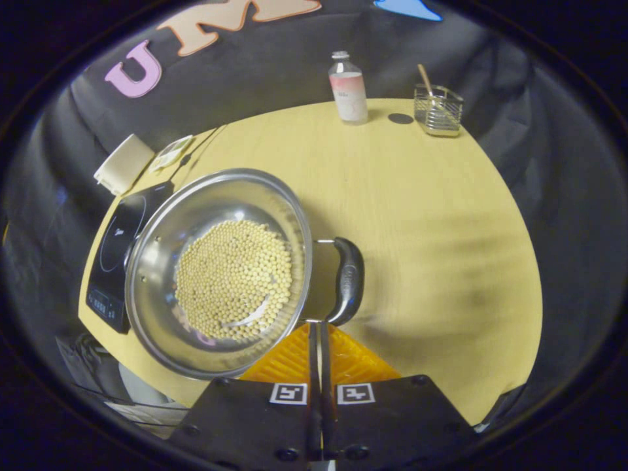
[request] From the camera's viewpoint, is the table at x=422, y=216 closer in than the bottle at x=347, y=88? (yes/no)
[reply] yes
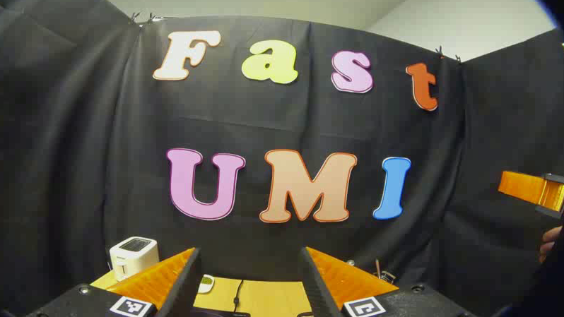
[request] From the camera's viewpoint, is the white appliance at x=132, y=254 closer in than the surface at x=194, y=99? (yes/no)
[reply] yes
